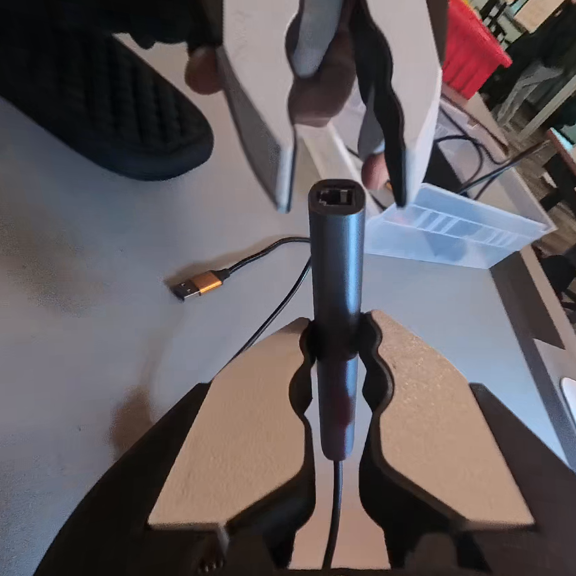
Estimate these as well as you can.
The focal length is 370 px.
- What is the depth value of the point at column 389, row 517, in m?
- 0.064 m
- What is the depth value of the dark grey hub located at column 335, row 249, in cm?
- 10.3 cm
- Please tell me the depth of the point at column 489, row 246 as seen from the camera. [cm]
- 45.3 cm
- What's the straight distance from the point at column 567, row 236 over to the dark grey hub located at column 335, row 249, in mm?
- 4829 mm
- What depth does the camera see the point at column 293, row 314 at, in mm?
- 297 mm
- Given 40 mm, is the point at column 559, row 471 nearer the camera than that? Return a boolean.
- false
